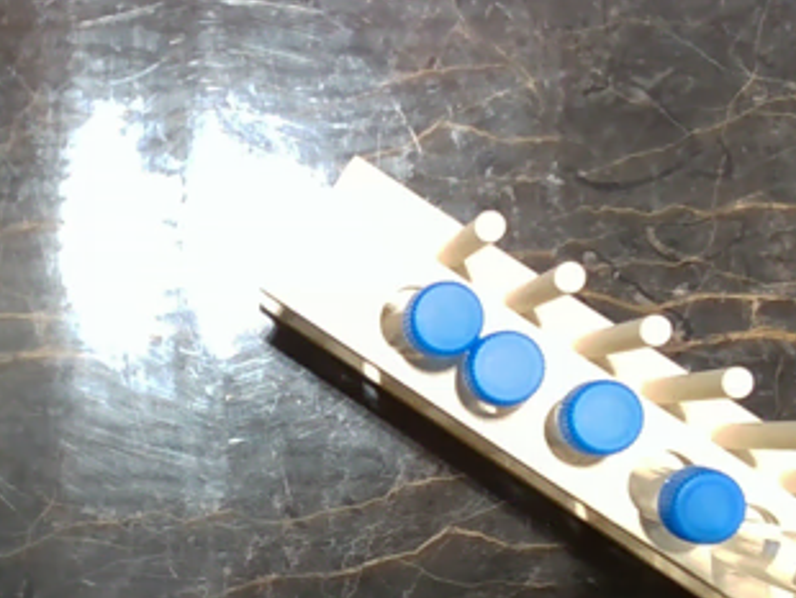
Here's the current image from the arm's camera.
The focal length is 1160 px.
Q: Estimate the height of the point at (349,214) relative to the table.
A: approx. 0.0 centimetres
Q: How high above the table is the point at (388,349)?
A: approx. 8.3 centimetres
